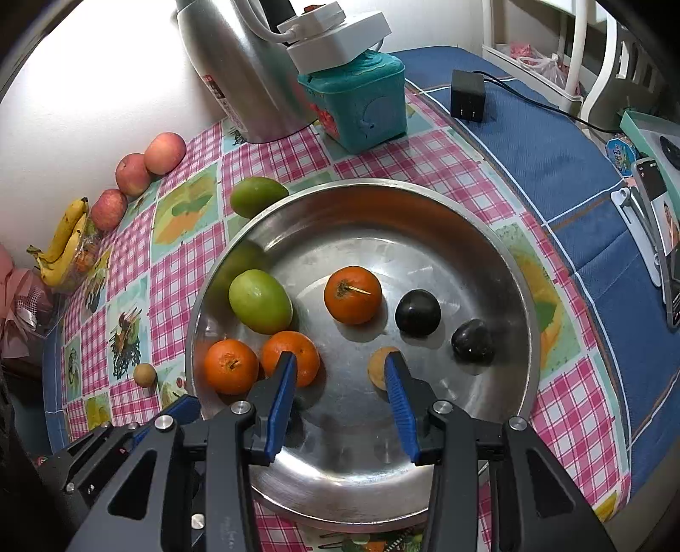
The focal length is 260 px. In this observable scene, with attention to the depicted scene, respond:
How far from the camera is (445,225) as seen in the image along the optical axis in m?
0.16

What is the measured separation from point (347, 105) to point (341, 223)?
103 millimetres

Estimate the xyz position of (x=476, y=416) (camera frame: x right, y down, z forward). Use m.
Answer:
(0.086, 0.078, 0.134)

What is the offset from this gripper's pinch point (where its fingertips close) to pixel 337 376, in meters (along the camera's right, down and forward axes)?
(-0.002, 0.021, 0.043)

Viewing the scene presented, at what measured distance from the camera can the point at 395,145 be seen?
0.23 meters

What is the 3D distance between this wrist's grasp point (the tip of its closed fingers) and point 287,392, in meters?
0.04

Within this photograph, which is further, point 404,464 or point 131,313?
point 131,313

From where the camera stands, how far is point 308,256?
0.20m

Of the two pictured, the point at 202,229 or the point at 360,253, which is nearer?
the point at 360,253

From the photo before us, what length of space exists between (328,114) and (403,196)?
11.0 cm

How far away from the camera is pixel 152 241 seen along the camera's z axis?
0.28 m

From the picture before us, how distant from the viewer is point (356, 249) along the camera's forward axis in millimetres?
196

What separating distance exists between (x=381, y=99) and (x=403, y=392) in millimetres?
221

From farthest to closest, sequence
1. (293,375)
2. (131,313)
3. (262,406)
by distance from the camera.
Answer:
1. (131,313)
2. (293,375)
3. (262,406)

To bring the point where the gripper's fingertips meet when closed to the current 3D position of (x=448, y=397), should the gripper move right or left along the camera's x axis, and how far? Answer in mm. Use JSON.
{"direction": "right", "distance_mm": 69}

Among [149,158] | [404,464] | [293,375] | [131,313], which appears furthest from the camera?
[149,158]

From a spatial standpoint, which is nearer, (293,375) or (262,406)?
(262,406)

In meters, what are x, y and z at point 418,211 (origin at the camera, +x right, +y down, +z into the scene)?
(0.055, -0.056, 0.169)

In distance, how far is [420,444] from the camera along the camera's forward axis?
2.50 inches

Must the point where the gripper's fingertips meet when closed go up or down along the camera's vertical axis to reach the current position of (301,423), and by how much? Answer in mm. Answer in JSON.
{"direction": "down", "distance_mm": 57}

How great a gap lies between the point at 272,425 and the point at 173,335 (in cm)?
20.6

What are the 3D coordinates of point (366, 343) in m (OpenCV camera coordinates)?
(0.019, 0.035, 0.174)

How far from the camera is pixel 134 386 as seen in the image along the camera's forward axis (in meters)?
0.22

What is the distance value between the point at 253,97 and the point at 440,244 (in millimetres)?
249

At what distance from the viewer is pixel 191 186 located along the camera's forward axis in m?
0.29

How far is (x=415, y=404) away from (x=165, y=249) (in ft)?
1.02

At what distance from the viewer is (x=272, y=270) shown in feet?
0.67
